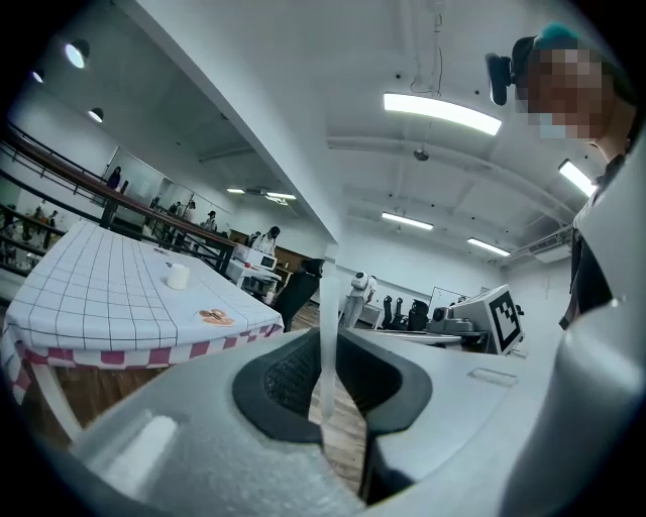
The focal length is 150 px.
(1) distance from camera to point x=313, y=321 in meters? No need to be exact. Return JSON.
Solution: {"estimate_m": 3.2}
(2) distance from camera to point x=348, y=153 in meters? No need to be exact. Return JSON.
Solution: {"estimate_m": 2.7}
(3) distance from camera to point x=378, y=234 in meters? No need to be exact. Return JSON.
Solution: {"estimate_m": 4.5}
